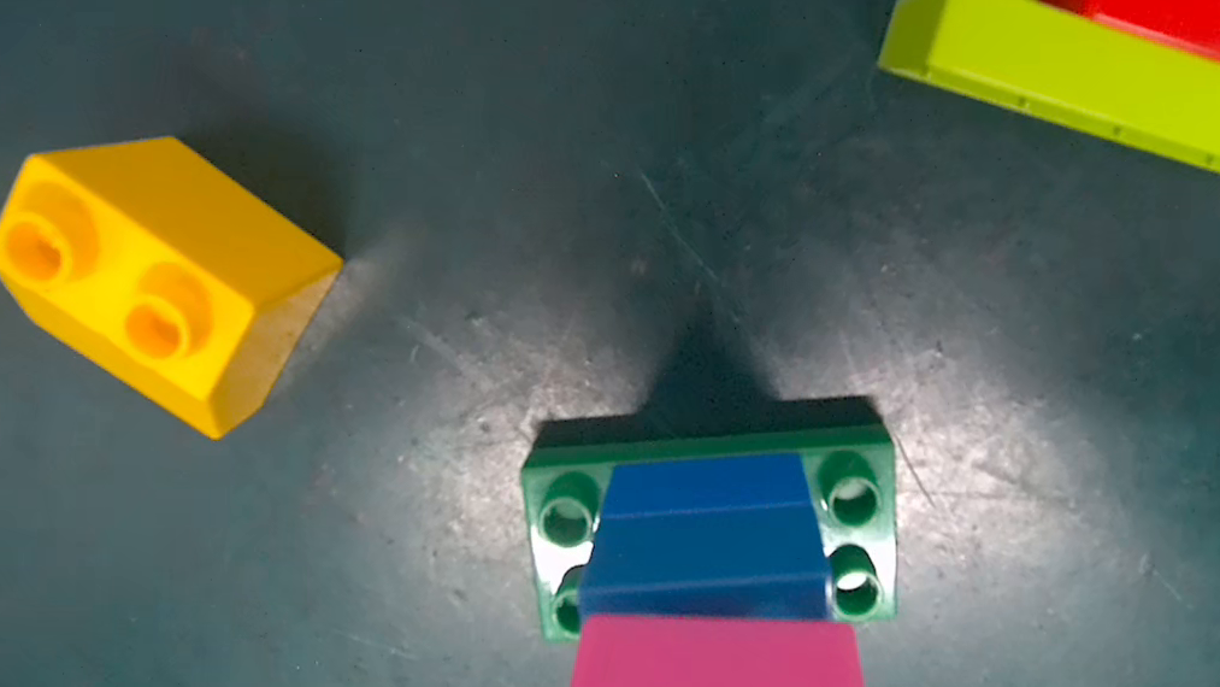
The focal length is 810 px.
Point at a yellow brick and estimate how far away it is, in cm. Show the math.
Position in the image: (172, 279)
Edges: (92, 360), (217, 170)
Apparent size = √((217 - 92)² + (360 - 170)²) = 227 px
Real size ≈ 3.1 cm
Depth = focal length × real size / apparent size = 810 × 3.1 / 227 = 11.1 cm
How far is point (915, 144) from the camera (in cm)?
12.6
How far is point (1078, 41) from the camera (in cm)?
9.4
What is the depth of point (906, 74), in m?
0.12
